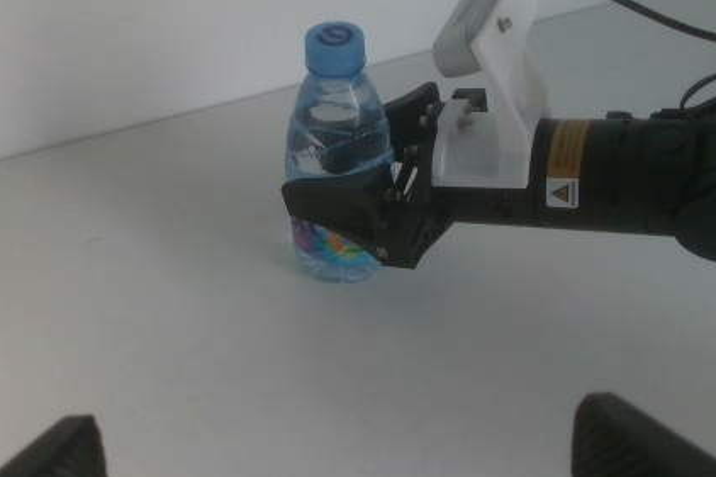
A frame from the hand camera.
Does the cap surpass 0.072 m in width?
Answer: no
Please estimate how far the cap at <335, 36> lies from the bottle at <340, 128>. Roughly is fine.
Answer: approx 0.05 m
